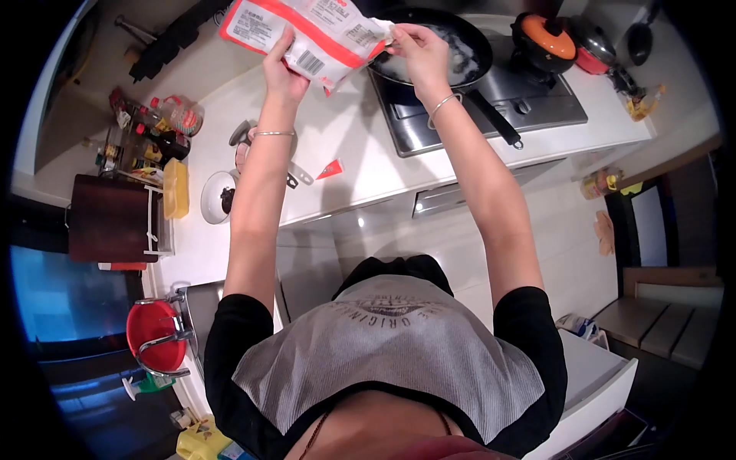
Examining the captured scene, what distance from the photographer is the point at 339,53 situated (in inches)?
9.65

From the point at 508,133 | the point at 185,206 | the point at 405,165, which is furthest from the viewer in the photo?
the point at 185,206

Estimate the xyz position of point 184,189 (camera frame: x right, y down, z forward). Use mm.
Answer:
(-697, -121, 674)

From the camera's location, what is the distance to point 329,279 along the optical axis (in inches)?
52.51

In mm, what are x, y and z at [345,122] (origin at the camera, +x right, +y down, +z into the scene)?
(-72, -272, 608)

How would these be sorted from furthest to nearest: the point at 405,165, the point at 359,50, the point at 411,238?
the point at 411,238, the point at 405,165, the point at 359,50

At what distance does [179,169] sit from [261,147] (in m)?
0.679

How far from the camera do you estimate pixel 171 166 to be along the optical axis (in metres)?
0.621

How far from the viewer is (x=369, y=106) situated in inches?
23.85

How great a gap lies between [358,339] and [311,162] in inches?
19.59

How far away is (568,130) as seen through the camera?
480 mm

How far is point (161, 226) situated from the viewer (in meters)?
0.692

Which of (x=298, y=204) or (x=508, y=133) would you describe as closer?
(x=508, y=133)

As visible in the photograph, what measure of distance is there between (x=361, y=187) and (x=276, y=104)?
12.69 inches

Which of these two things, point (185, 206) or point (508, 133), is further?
point (185, 206)

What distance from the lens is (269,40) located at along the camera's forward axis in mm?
224

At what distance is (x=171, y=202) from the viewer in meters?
0.604

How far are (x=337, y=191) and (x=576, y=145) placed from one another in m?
0.743

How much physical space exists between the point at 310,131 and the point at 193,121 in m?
0.525

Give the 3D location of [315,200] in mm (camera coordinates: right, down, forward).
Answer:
(-143, -56, 597)

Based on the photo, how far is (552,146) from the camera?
50.4cm

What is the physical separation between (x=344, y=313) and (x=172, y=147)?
35.65 inches

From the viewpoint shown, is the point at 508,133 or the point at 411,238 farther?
the point at 411,238
